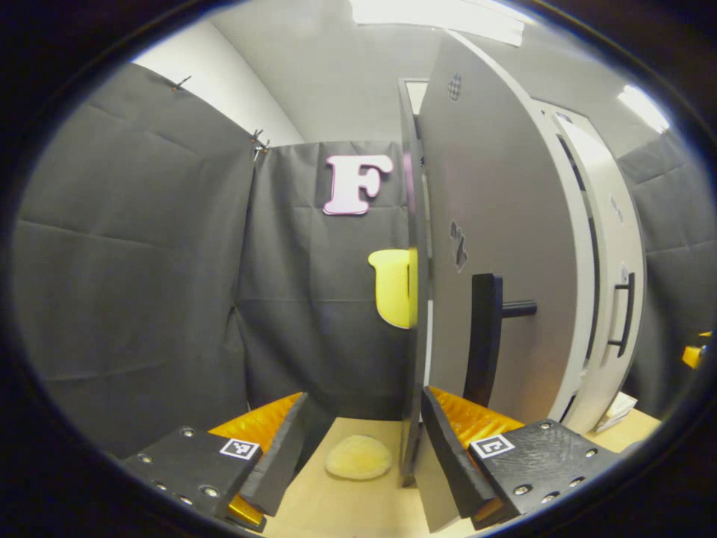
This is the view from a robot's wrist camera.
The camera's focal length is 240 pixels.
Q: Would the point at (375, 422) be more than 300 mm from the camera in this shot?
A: yes
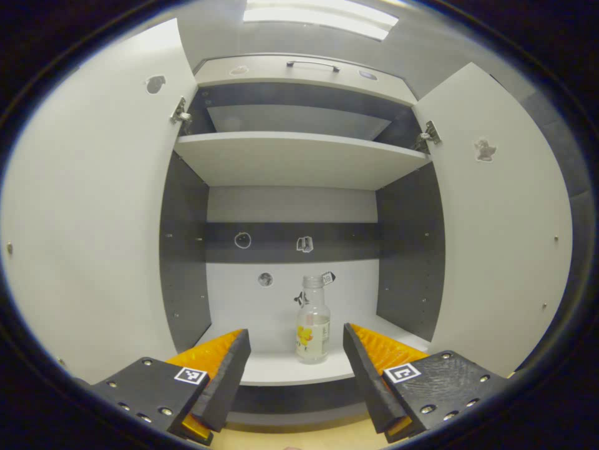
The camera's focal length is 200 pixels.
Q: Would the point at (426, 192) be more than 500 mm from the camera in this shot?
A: no
